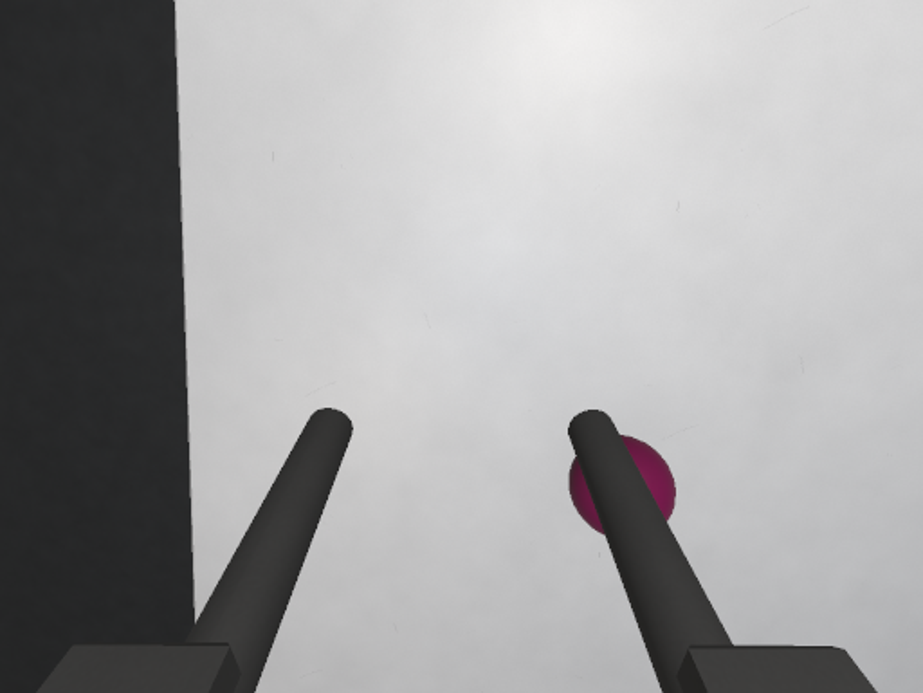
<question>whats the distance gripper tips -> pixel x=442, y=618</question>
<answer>15.1 cm</answer>
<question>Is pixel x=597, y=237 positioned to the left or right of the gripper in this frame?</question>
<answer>right</answer>
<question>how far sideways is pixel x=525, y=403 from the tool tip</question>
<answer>3.0 cm right</answer>
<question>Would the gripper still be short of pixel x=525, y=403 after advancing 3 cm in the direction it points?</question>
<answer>yep</answer>
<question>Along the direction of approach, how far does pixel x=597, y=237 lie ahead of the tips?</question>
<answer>7.1 cm</answer>
